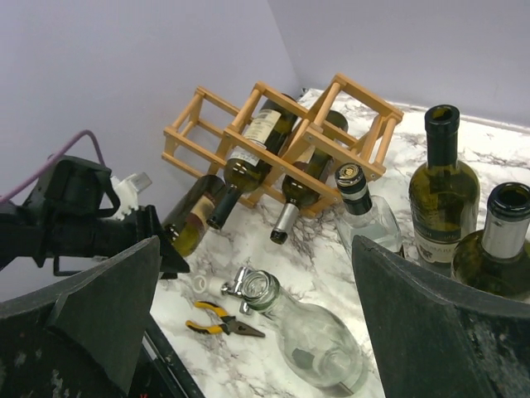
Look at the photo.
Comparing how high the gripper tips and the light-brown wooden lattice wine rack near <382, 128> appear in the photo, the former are lower.
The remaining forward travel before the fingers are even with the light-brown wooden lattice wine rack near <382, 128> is 345 mm.
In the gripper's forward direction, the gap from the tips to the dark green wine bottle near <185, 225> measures 244 mm.
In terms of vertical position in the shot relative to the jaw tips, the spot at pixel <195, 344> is further down.
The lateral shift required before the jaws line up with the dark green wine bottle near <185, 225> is 133 mm to the left.
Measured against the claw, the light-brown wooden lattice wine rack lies right.
